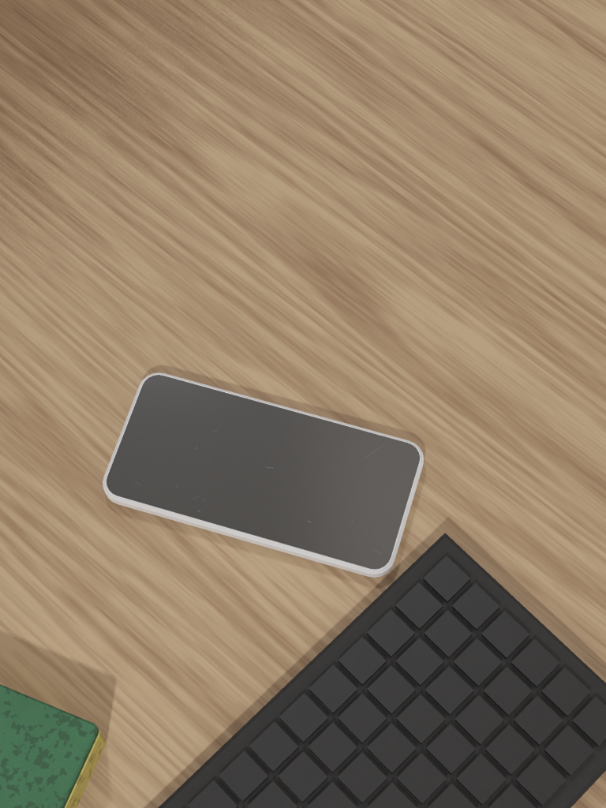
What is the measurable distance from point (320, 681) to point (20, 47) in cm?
41.3

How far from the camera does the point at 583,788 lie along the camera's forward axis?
26.97 inches

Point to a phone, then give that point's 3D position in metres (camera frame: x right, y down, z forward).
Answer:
(265, 474), at (-0.019, 0.035, 0.756)

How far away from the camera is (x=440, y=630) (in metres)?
0.71

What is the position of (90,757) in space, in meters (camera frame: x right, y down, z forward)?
(-0.096, 0.161, 0.688)

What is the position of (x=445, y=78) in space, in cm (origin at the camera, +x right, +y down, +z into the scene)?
(8.1, -18.5, 86.1)

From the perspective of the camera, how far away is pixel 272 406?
771 mm

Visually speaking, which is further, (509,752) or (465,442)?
(465,442)

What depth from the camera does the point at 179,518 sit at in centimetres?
74.9

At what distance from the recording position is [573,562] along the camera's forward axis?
0.74m

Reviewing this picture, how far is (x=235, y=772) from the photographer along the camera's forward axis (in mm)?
687

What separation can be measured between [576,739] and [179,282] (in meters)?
0.31

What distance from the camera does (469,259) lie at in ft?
2.67

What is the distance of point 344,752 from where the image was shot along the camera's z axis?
69.0 cm

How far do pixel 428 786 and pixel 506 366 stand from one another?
0.22 meters

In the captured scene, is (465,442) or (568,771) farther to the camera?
(465,442)

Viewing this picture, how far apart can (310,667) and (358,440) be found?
0.394ft
